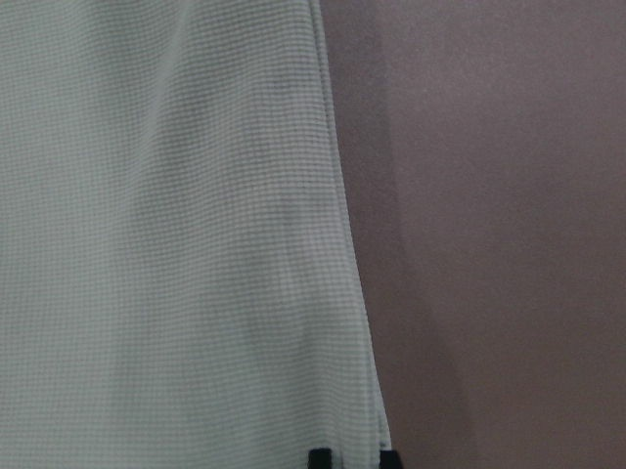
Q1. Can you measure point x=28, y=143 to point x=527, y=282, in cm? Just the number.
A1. 19.9

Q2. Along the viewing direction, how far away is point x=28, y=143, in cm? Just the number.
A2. 18.2

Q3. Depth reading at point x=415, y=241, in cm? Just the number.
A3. 16.5

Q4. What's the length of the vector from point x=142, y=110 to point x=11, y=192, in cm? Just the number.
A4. 6.4

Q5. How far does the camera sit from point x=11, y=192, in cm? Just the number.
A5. 18.2

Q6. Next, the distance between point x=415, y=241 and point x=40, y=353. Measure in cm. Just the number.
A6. 14.7

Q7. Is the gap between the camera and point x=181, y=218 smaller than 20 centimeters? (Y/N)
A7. Y

